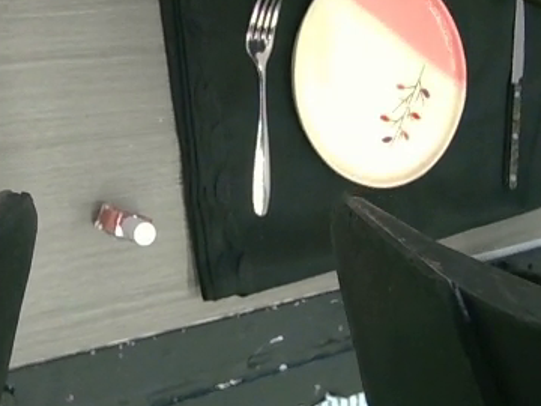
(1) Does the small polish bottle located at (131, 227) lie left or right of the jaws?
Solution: left
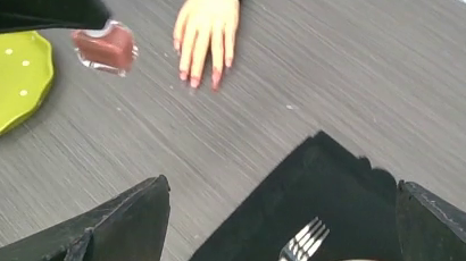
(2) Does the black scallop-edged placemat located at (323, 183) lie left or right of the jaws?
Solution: right
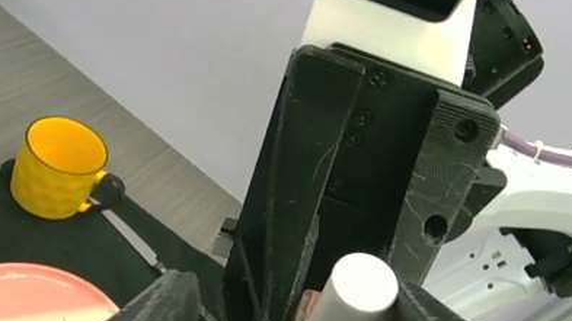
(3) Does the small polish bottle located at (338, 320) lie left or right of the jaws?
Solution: right
